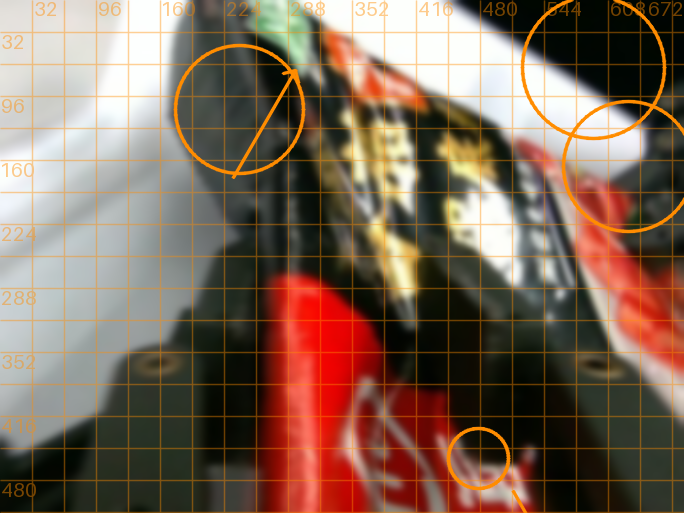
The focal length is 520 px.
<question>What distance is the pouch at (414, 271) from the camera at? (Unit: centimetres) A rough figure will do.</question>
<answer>approx. 10cm</answer>
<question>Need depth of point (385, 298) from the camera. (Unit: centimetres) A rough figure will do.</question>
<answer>approx. 10cm</answer>
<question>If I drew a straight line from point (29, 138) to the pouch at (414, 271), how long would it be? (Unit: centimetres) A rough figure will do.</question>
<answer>approx. 11cm</answer>
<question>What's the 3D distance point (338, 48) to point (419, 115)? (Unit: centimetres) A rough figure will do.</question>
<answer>approx. 3cm</answer>
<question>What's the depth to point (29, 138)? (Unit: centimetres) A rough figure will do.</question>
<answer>approx. 13cm</answer>
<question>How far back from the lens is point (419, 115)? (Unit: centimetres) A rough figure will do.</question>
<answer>approx. 15cm</answer>
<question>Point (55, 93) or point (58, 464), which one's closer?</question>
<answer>point (58, 464)</answer>
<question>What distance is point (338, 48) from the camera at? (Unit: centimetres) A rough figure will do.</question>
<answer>approx. 13cm</answer>
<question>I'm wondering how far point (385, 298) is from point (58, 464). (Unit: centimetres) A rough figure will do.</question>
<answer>approx. 6cm</answer>
